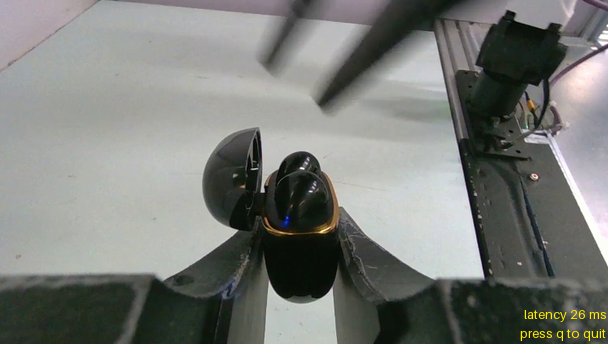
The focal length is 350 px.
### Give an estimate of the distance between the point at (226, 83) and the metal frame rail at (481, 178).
38.9 cm

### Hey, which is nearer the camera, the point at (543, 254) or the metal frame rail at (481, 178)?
the point at (543, 254)

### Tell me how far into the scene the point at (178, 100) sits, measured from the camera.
51.7 cm

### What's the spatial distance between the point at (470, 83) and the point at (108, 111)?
54.6 cm

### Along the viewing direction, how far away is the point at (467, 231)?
37.4 cm

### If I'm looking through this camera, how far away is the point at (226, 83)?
54.9 cm

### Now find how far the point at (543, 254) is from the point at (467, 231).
7.5 cm

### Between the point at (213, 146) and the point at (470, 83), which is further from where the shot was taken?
the point at (470, 83)

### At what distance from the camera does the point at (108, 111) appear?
49.5 cm

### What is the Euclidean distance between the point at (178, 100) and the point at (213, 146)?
12.0 cm

